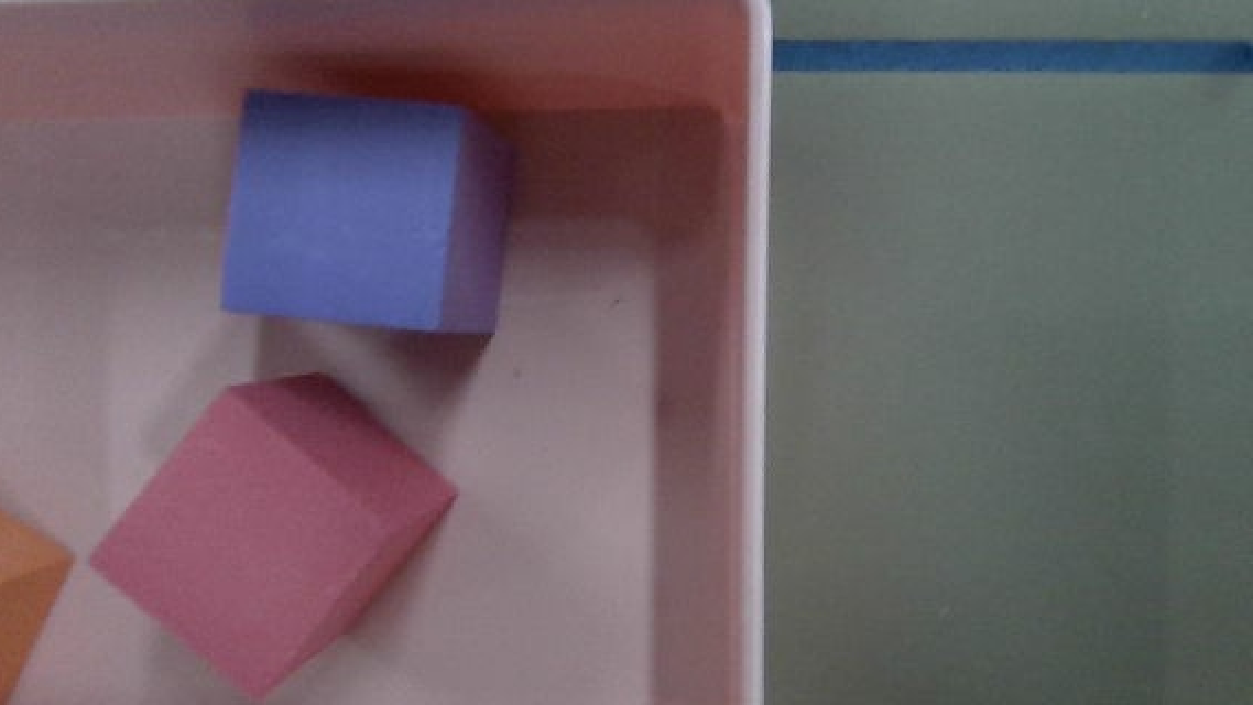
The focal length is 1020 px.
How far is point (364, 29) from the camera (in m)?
0.259
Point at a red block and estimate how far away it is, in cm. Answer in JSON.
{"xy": [285, 510], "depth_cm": 27.6}
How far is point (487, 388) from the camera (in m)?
0.334
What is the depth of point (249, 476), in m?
0.275
